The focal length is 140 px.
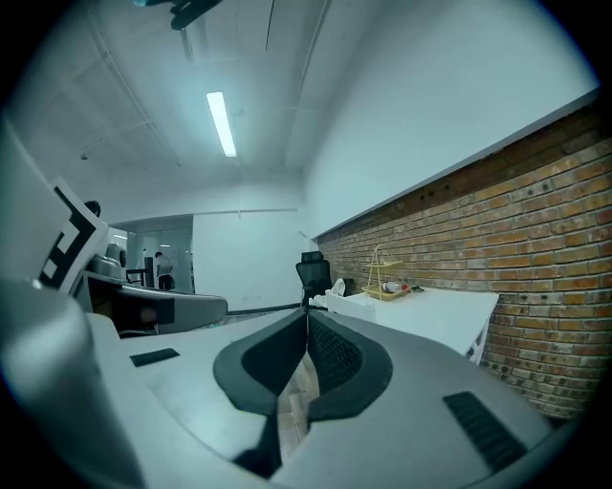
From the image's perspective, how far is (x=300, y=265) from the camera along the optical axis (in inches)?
77.78

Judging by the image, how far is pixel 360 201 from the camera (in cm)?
130.4

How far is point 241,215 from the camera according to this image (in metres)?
2.75

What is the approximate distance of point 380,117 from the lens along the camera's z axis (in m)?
0.86

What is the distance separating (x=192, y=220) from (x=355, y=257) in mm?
3341

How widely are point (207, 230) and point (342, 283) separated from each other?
267.8cm

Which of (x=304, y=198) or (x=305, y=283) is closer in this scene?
(x=305, y=283)

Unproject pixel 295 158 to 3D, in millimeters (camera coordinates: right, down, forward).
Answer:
(-262, -1748, 2765)

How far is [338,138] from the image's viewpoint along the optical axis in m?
1.50

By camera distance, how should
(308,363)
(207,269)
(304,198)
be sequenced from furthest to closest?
1. (304,198)
2. (207,269)
3. (308,363)

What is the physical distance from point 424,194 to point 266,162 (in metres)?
2.99

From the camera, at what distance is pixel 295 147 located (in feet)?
8.02

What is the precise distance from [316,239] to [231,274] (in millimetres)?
1798

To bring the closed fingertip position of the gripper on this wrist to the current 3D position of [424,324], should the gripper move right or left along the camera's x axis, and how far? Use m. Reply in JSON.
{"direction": "right", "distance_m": 0.459}

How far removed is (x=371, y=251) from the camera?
1.39 m

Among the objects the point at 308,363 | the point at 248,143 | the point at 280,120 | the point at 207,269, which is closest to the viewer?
the point at 308,363

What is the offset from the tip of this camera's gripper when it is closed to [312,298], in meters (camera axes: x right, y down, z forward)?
(0.068, 0.696, 1.730)

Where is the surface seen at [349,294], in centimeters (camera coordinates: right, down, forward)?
(55.3, 69.9, 181.1)

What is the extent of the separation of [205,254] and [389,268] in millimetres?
3020

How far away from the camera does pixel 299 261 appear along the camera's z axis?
2.92m

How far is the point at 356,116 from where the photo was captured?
1.13 meters

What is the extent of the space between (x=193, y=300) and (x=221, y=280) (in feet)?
9.69

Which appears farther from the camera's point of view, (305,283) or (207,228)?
(207,228)

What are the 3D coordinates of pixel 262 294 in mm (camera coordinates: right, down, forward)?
(-877, 1029, 2658)

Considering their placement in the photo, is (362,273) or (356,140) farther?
(362,273)

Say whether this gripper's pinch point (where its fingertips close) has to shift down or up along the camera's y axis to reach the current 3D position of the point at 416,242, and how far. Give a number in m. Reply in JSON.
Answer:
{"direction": "up", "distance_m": 0.051}

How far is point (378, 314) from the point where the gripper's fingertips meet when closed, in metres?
0.69
